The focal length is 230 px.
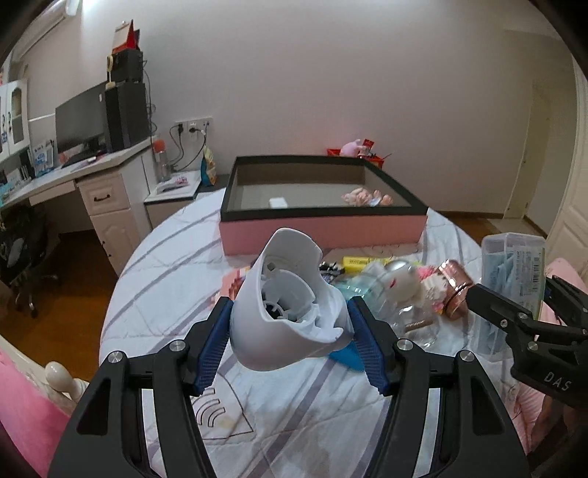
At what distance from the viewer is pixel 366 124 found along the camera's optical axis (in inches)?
52.22

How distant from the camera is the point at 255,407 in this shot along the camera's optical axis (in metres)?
0.13

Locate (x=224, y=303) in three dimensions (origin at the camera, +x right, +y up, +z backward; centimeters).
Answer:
(-3.0, -2.9, -10.2)

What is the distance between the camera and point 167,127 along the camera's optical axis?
113.7 centimetres

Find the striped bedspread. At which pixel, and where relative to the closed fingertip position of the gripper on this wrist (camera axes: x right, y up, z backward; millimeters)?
(165, 265), offset (-148, 7, -114)

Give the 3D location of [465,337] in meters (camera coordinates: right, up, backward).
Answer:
(0.183, -0.098, -0.164)

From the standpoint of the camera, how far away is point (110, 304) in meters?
0.19

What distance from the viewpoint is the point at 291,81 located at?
111.1 cm

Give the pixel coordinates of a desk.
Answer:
(74,177)

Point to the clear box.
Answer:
[515, 268]

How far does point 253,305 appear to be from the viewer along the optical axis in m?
0.08

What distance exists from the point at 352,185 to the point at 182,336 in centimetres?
41.8

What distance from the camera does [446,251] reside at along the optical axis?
0.920 feet

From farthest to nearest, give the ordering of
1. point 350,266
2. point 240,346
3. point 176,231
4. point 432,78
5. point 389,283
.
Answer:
point 432,78, point 176,231, point 350,266, point 389,283, point 240,346

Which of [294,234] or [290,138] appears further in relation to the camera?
[290,138]

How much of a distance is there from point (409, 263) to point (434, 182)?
1.95 meters

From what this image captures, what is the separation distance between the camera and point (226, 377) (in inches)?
5.76

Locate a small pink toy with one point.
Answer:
(364, 197)

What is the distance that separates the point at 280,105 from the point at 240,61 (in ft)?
1.26

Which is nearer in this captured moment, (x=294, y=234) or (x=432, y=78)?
(x=294, y=234)

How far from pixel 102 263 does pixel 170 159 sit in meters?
0.90
